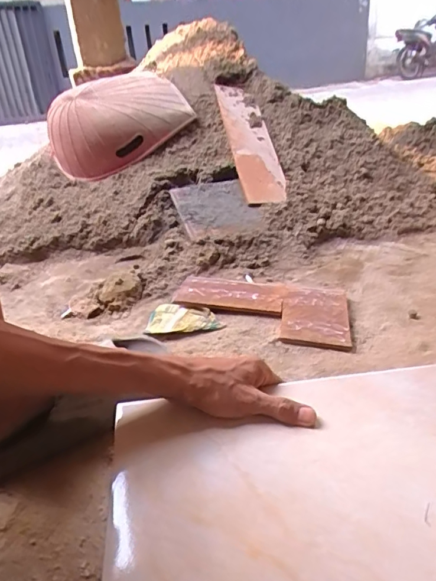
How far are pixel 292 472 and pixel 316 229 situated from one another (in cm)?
69.8

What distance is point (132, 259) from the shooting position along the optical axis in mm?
1002

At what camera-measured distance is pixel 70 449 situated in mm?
570

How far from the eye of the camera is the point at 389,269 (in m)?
0.92

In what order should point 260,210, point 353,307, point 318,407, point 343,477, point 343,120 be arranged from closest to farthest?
point 343,477 → point 318,407 → point 353,307 → point 260,210 → point 343,120

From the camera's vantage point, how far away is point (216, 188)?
107.9cm

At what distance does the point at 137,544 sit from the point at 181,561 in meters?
0.04

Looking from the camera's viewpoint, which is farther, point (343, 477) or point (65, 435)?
point (65, 435)

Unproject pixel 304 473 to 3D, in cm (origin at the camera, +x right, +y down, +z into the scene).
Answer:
(7.8, 16.6, 40.7)

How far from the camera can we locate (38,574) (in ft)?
1.41

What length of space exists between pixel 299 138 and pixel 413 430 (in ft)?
3.17

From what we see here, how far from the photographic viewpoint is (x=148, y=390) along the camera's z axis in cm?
44.7

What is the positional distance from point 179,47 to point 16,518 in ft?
4.39

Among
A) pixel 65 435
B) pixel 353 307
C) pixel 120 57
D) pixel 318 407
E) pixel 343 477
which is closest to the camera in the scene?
pixel 343 477

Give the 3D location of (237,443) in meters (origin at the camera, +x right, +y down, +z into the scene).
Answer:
(0.019, 0.150, 0.439)

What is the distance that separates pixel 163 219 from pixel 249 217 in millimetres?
193

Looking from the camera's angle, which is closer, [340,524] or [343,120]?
[340,524]

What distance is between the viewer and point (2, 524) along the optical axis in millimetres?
478

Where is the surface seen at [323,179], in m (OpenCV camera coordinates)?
(0.268, -0.283, 1.143)

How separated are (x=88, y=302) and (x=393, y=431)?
619 mm

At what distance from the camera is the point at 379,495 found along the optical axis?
0.38m

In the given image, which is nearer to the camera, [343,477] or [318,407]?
[343,477]

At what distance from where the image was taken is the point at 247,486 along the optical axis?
39.8 centimetres
